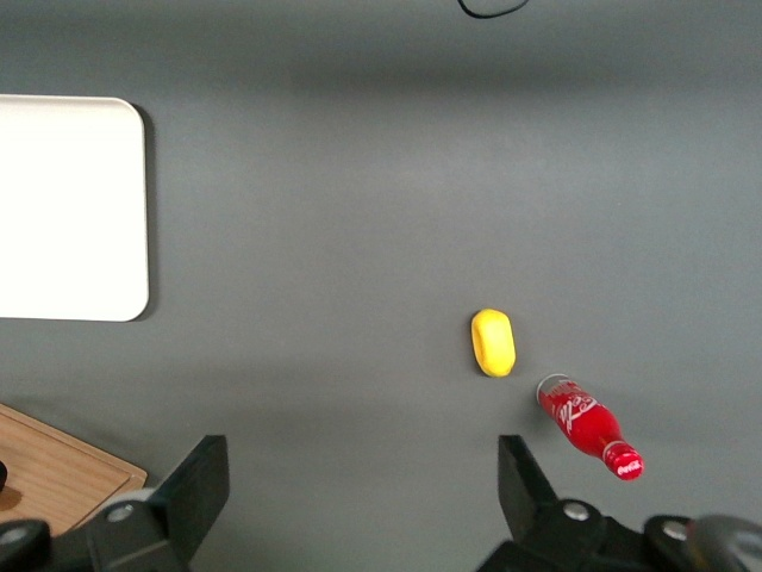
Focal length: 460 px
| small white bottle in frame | No. |
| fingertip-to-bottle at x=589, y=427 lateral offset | 21cm right. |
